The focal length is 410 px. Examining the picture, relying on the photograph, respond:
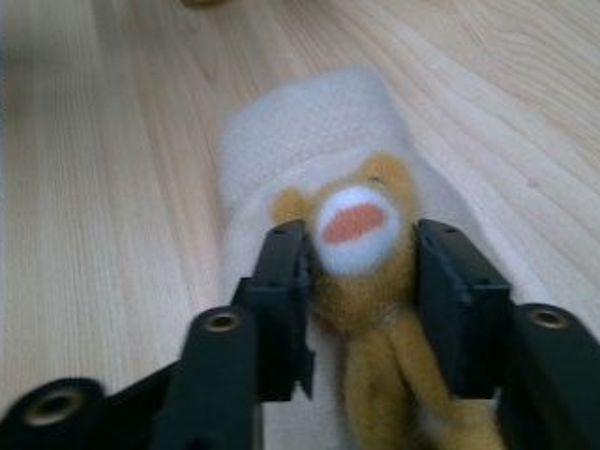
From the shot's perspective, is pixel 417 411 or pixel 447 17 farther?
pixel 447 17

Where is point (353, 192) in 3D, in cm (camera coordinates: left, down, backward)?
(-1.2, -0.7, -8.8)

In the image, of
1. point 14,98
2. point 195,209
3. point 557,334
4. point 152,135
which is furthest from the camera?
point 14,98

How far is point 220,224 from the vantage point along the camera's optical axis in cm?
18.2

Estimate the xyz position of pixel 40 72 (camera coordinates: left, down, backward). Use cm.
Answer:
(15.7, -9.3, -25.6)

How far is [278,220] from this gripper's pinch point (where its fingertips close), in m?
0.02

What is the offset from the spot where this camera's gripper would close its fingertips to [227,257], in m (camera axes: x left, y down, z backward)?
(0.040, 0.002, -0.023)

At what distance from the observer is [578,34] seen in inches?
7.70

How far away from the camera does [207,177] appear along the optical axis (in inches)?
7.70

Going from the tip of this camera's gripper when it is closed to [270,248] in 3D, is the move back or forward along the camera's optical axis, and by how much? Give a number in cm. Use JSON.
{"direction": "back", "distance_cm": 2.5}

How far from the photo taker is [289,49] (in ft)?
0.75

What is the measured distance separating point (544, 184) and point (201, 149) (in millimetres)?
157

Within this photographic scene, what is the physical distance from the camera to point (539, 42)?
198 mm

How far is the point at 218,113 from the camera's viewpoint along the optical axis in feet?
0.70

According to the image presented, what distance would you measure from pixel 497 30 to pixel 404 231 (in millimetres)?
176

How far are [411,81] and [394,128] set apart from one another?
68 mm

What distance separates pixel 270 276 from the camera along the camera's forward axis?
0.07 metres

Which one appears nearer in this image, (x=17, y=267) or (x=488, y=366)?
(x=488, y=366)

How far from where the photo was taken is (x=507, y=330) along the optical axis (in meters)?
0.07

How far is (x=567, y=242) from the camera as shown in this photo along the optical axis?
5.90 inches

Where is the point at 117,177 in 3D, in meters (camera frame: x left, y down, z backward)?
(0.089, -0.023, -0.205)

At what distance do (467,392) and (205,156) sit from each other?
16.3 cm

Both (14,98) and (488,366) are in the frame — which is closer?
(488,366)

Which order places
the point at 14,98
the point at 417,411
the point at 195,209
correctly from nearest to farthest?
the point at 417,411 < the point at 195,209 < the point at 14,98

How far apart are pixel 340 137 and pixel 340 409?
0.09 m

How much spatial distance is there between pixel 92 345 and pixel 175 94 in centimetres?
13.4

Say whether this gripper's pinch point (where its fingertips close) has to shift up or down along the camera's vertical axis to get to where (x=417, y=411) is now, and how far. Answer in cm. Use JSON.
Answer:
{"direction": "down", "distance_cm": 3.2}
